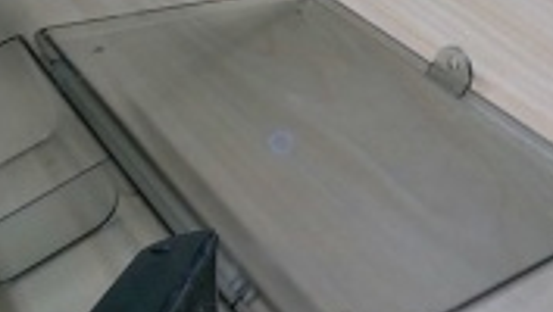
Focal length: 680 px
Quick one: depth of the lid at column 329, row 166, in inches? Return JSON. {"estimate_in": 9.7}
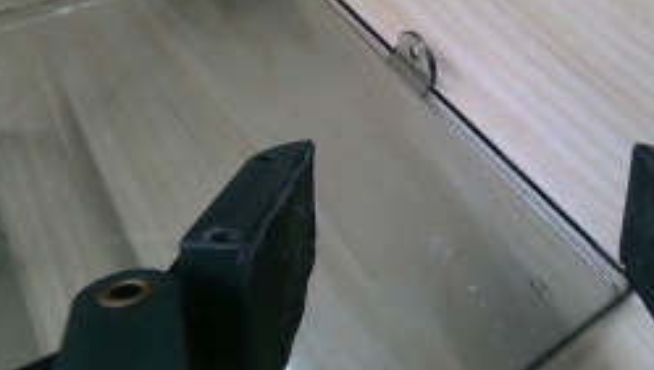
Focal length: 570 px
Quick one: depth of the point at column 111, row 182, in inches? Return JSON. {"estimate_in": 7.8}
